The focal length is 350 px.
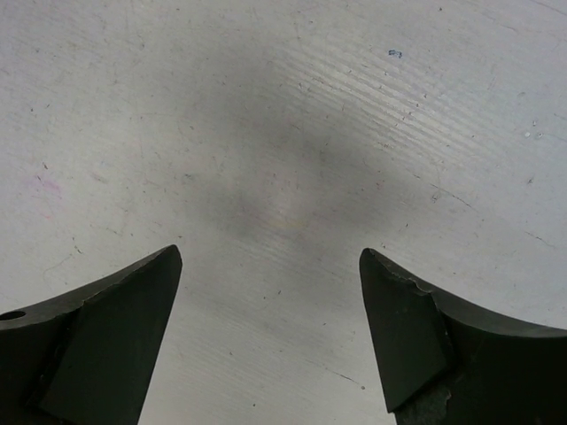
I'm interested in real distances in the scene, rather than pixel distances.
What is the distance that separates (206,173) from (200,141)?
0.061 feet

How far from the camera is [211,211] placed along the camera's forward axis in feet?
0.688

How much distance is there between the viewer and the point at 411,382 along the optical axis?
0.301 ft

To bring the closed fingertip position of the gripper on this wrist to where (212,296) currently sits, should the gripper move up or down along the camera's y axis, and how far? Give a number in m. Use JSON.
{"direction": "down", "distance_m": 0.034}

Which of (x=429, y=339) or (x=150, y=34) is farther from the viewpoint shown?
(x=150, y=34)

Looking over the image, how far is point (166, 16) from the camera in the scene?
0.184m

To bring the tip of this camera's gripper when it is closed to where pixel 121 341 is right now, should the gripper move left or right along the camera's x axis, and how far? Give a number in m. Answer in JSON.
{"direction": "left", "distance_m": 0.039}

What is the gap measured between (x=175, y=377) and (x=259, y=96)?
20.1 cm

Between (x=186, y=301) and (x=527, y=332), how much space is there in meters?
0.202

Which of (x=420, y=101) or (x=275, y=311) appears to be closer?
(x=420, y=101)

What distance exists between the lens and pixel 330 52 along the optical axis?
177mm

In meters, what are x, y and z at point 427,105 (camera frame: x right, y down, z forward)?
(0.074, -0.058, 0.177)

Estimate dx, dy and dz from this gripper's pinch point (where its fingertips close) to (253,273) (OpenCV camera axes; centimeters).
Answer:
(-1.2, 1.8, 6.7)

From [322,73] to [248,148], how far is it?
5.7 centimetres

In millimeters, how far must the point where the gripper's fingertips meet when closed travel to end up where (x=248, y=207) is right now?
62

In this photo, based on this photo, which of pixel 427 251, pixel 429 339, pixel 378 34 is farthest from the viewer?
pixel 427 251

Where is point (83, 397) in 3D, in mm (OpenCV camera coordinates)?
(-46, 42, 79)

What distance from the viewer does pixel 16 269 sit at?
24.3 cm

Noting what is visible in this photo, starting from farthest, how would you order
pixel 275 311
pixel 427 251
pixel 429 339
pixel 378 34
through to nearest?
pixel 275 311 > pixel 427 251 > pixel 378 34 > pixel 429 339

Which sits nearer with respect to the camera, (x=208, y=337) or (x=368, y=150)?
(x=368, y=150)

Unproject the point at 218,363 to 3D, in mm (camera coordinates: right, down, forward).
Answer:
(-45, 101, 239)

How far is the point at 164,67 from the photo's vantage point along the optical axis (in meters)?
0.191

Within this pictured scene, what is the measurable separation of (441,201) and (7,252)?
28.6 cm

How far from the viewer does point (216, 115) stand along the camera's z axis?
0.194 m

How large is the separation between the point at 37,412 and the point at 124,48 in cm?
18.6

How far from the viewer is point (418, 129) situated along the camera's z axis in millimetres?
181

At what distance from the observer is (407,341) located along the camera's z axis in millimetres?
95
